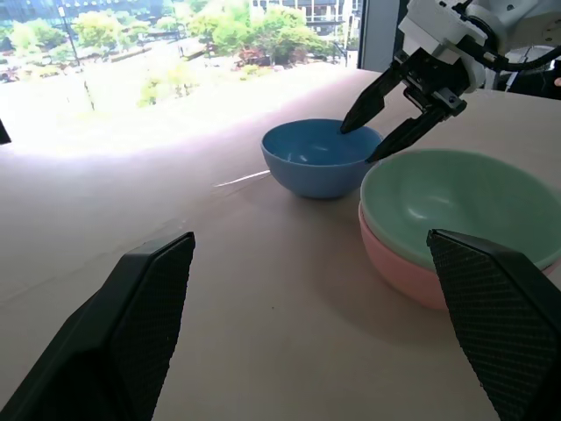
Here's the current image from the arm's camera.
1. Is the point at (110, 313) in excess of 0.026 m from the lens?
yes
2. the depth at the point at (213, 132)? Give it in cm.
54.7
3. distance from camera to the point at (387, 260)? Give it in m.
0.221
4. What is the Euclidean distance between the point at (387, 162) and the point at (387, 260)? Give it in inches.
3.8
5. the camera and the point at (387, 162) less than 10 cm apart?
no
